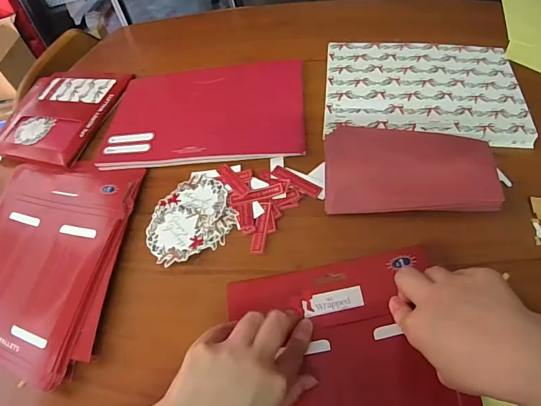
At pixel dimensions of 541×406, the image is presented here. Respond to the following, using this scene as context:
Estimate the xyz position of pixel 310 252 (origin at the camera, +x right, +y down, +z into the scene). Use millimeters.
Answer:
(39, 48, 403)

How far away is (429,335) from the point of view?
25.5 cm

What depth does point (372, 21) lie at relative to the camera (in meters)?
0.599

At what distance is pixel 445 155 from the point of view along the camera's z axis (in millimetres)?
423

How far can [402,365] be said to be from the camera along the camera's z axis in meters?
0.329

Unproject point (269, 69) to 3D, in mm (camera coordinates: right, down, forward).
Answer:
(-1, -183, 555)

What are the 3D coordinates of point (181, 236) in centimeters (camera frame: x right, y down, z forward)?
(-9.2, 3.5, 43.1)

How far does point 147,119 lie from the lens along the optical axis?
527 mm

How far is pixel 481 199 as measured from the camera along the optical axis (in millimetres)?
389

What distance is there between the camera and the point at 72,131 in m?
0.541

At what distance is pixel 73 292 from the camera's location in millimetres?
395

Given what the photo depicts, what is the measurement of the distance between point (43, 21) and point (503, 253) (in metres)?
1.990

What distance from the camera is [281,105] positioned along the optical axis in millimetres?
516
